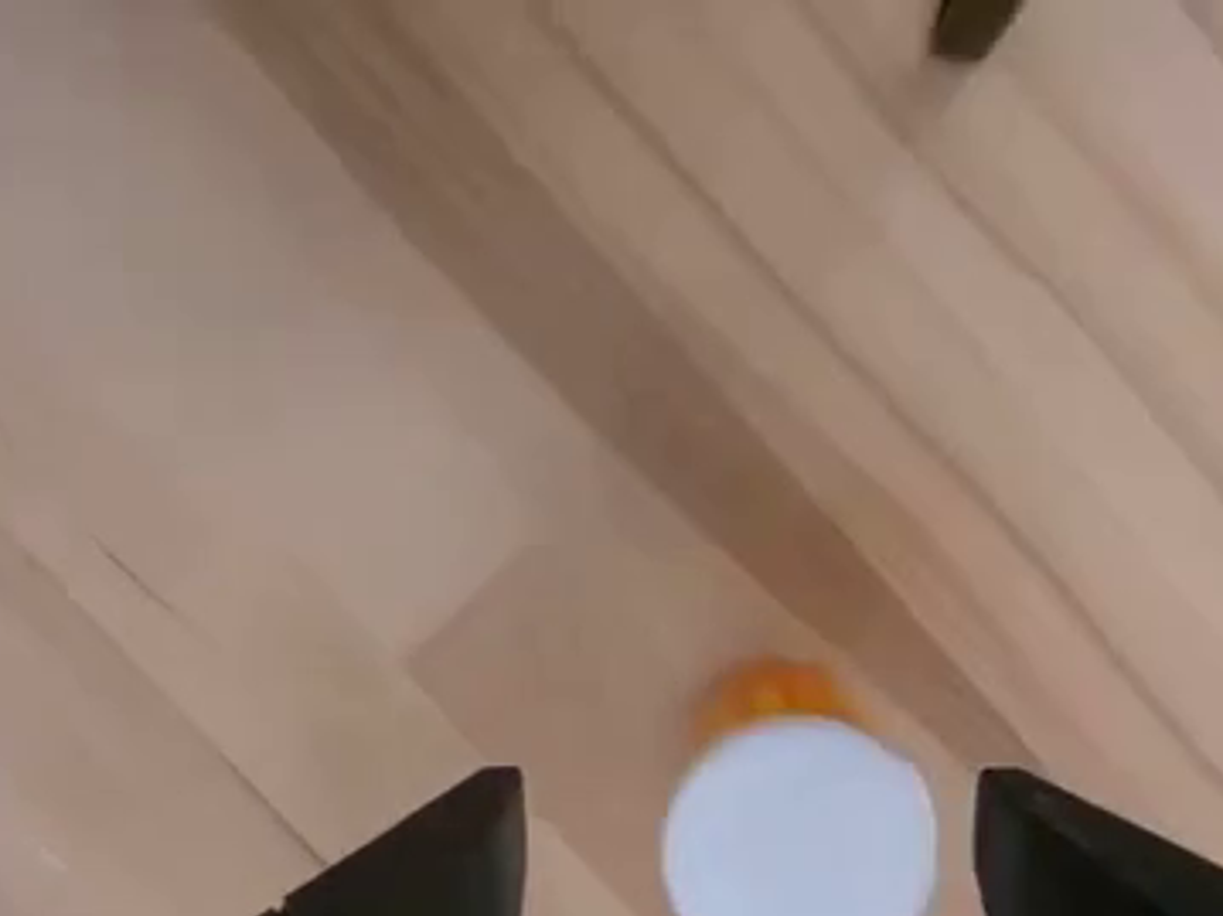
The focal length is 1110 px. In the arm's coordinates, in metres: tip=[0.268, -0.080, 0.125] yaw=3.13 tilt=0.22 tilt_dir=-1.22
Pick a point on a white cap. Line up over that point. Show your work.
White cap: at (798, 835)
Going straight down, the gripper lands at: (758, 612)
Gap right in the picture ~ 0.006 m
Gap up in the picture ~ -0.027 m
Picture right, in the arm's axes = (cos(yaw), sin(yaw)) = (cos(3.13), sin(3.13)) = (-1.000, 0.012)
Picture up, in the arm's axes = (-sin(yaw), cos(yaw)) = (-0.012, -1.000)
Move = gap right * picture right + gap up * picture up = 0.006 * (-1.000, 0.012) + (-0.027) * (-0.012, -1.000) = (-0.006, 0.027) m
New position = tip + move = (0.268, -0.080) + (-0.006, 0.027) = (0.262, -0.053) m
Distance to move = sqrt((-0.006)**2 + 0.027**2) = 0.028 m
Lined up before moving (within 0.02 m)? 0.028 >= 0.02, so no
